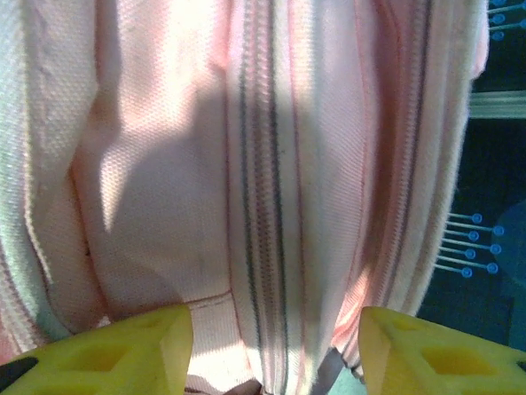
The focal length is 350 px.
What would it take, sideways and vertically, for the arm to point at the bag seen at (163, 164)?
Needs 25 millimetres left and 45 millimetres up to point at the bag seen at (163, 164).
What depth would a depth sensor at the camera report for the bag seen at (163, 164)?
76 millimetres.
